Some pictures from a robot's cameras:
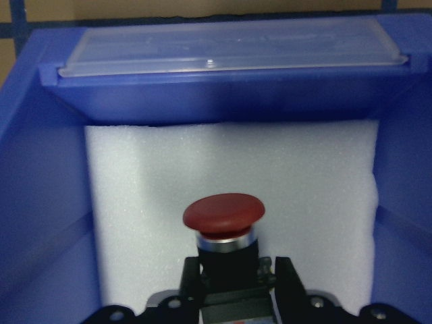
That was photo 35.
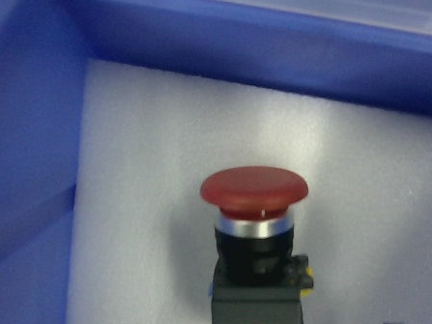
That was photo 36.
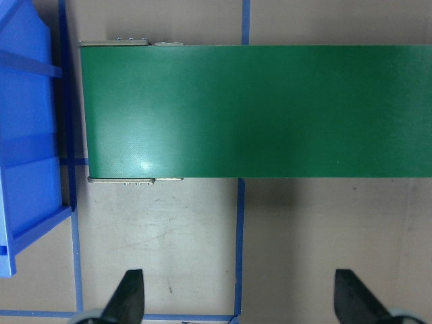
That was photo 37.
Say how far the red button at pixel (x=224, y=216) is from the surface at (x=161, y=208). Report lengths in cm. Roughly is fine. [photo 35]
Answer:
About 6 centimeters, straight-line.
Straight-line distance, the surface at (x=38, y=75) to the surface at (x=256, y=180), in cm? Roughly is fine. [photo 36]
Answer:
That's roughly 8 centimeters.
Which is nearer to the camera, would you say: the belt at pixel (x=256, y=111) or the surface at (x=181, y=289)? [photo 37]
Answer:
The belt at pixel (x=256, y=111), by the look of it.
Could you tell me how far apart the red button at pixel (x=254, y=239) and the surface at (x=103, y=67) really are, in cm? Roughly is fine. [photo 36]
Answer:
9 centimeters
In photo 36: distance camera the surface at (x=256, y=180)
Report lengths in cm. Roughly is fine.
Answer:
Roughly 17 centimeters from the viewpoint.
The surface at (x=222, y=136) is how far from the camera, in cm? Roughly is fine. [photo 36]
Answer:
Roughly 18 centimeters from the viewpoint.
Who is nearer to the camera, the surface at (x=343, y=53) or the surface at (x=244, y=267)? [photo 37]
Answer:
The surface at (x=343, y=53) is closer.
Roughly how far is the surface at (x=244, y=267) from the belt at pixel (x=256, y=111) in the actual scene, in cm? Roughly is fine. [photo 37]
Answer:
Somewhere around 24 centimeters.
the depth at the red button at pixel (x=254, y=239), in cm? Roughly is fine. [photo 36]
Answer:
Roughly 16 centimeters from the viewpoint.
